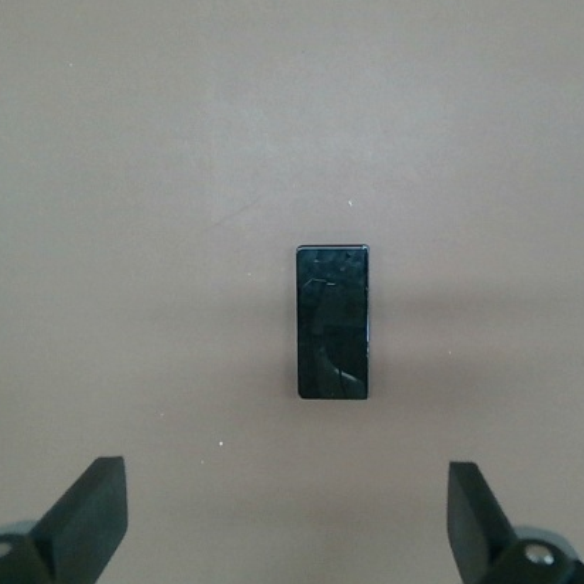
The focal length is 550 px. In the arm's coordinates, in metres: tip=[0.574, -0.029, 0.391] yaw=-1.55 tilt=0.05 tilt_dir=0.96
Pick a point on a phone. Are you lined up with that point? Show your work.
Phone: pixel (332, 272)
Spot straight below the gripper: (328, 300)
Offset right in the image ≈ 0.005 m
Offset up in the image ≈ 0.027 m
Image right, in the arm's axes = (cos(yaw), sin(yaw)) = (cos(-1.55), sin(-1.55)) = (0.021, -1.000)
Image up, in the arm's axes = (-sin(yaw), cos(yaw)) = (1.000, 0.021)
Move = offset right × image right + offset up × image up = 0.005 × (0.021, -1.000) + 0.027 × (1.000, 0.021) = (0.027, -0.004) m
New position = tip + move = (0.574, -0.029) + (0.027, -0.004) = (0.601, -0.033) m
Distance to move = √(0.027² + (-0.004)²) = 0.027 m
Lined up (within 0.02 m)? 0.027 ≥ 0.02, so no
